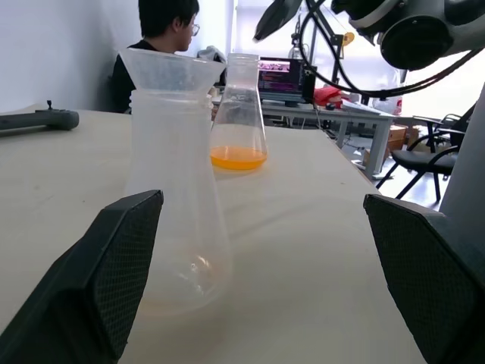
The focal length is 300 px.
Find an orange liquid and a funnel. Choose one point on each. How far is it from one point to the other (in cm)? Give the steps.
Orange liquid: at (238, 157), depth ≈ 44.3 cm
Funnel: at (168, 69), depth ≈ 14.4 cm
Offset across the image ≈ 3.6 cm
Depth offset = 44.3 - 14.4 = 29.9 cm
Straight-line distance = √(offset across the image² + depth offset²) = √(3.6² + 29.9²) = 30.1 cm
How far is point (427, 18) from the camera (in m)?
0.265
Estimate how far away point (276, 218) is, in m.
0.311
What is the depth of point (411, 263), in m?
0.075
